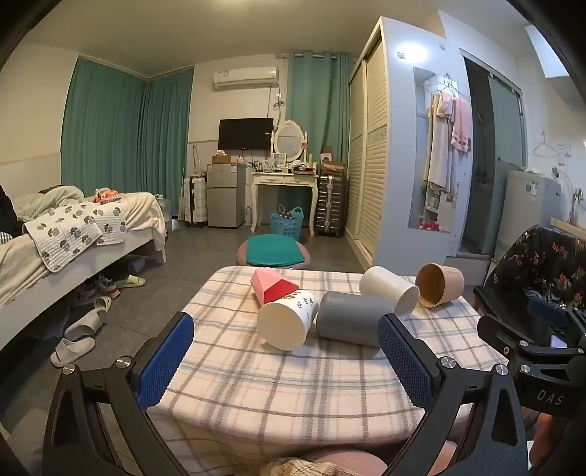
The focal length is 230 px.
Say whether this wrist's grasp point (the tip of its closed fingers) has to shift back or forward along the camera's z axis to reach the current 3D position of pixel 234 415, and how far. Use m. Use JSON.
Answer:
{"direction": "forward", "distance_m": 0.054}

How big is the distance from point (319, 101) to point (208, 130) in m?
1.549

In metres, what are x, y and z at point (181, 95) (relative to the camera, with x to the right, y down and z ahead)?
(-1.553, -2.359, 2.541)

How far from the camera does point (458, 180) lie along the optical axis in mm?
1156

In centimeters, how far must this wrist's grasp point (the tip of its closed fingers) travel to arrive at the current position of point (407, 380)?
8.0

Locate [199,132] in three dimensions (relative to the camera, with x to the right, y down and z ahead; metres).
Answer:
(-1.200, -1.678, 2.710)

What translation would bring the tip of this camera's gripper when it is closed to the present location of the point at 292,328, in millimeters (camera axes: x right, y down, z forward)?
(10, 63, 140)

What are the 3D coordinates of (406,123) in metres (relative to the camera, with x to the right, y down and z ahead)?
(0.771, -0.808, 1.109)

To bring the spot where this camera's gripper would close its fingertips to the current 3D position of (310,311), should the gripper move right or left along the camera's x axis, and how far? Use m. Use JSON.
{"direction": "right", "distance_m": 0.036}

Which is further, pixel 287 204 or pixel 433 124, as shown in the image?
pixel 287 204

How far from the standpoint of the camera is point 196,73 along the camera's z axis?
237.8cm

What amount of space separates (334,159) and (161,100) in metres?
2.838

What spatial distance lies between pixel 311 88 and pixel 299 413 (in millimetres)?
3126

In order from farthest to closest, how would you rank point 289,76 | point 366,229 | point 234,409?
point 289,76 → point 366,229 → point 234,409

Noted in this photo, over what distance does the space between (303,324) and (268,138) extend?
110.78 inches

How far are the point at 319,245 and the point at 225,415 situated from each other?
216.0 centimetres

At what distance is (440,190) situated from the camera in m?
1.227

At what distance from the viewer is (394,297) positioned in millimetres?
323

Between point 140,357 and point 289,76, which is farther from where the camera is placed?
point 289,76

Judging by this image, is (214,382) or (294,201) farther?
(294,201)

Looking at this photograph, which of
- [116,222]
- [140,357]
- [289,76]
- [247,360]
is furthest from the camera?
[289,76]

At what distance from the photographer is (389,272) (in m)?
0.372

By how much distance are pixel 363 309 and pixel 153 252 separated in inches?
69.89

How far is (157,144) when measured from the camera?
9.299 feet

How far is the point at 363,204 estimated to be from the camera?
6.471 feet

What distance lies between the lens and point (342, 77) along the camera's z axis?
2210mm

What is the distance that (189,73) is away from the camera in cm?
240.3
